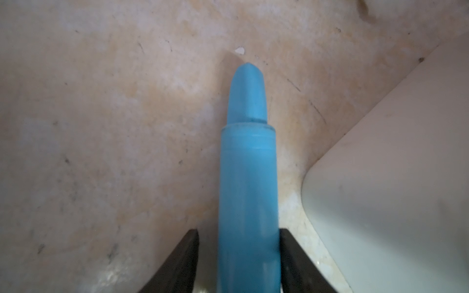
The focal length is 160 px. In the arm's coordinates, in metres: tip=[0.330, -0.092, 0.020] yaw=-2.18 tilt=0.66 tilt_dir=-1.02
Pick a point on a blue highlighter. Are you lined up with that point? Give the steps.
Blue highlighter: at (248, 190)
Where the gripper would land if lowered straight down: (237, 237)
Error right in the image ≈ -0.001 m
Error up in the image ≈ 0.027 m
Image right, in the arm's axes = (cos(yaw), sin(yaw)) = (cos(-2.18), sin(-2.18)) = (-0.572, -0.820)
Image up, in the arm's axes = (-sin(yaw), cos(yaw)) = (0.820, -0.572)
Move = error right × image right + error up × image up = -0.001 × (-0.572, -0.820) + 0.027 × (0.820, -0.572) = (0.023, -0.015) m
New position = tip + move = (0.330, -0.092) + (0.023, -0.015) = (0.353, -0.107) m
Length of the move = √(0.023² + (-0.015)²) = 0.027 m
Lined up (within 0.02 m)? 0.027 ≥ 0.02, so no
